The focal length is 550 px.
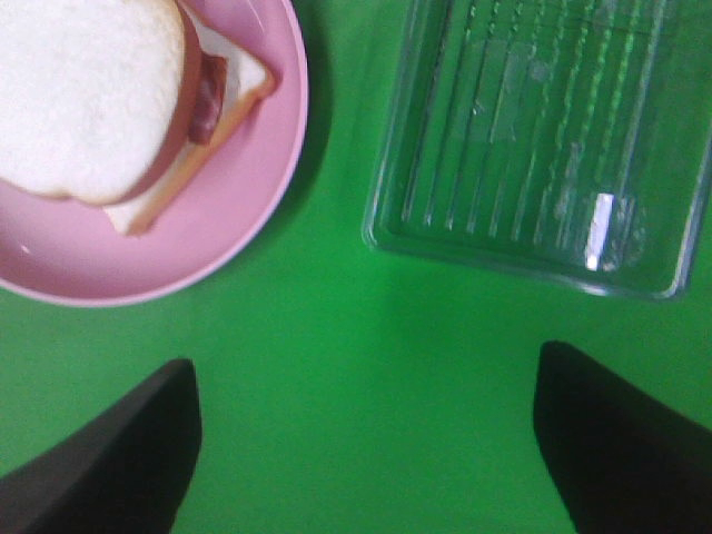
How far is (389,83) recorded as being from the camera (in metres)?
0.277

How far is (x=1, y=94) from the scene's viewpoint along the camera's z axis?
9.38 inches

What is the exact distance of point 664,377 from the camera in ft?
0.908

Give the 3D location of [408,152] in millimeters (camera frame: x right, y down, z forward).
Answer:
(26, -47, 278)

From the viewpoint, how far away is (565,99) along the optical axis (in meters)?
0.272

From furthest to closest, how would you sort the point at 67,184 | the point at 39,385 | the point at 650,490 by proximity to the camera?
the point at 39,385 > the point at 67,184 > the point at 650,490

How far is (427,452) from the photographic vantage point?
0.945ft

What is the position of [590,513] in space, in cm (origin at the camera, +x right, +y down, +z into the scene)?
(4.1, 4.6, 9.7)

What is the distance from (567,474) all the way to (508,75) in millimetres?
214

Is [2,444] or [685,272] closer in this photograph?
[685,272]

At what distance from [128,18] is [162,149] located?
5.4cm

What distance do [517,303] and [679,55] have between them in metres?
0.140

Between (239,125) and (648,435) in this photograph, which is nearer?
(648,435)

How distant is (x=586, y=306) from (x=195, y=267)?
0.633 ft

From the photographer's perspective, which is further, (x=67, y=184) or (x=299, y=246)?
(x=299, y=246)

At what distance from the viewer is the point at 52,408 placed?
0.991 ft

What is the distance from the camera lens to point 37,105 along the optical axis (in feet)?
0.781

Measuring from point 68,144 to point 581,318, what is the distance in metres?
0.251

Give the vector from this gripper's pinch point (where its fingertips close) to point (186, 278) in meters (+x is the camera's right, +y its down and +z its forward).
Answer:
(-0.079, -0.017, 0.140)

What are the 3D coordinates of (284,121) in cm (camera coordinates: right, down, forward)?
(-3.4, -6.0, 26.7)

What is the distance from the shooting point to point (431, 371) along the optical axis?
0.937 ft

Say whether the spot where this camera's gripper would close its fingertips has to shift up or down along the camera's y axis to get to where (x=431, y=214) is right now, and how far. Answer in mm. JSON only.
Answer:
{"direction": "up", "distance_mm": 48}

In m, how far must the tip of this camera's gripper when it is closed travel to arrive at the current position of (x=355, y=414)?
0.179

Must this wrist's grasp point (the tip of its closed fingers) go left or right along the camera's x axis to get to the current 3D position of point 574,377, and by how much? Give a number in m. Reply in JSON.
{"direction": "right", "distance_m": 0.039}

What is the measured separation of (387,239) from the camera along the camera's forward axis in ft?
0.927

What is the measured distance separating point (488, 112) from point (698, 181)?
10.5cm

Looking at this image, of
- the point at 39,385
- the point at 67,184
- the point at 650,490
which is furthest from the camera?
the point at 39,385
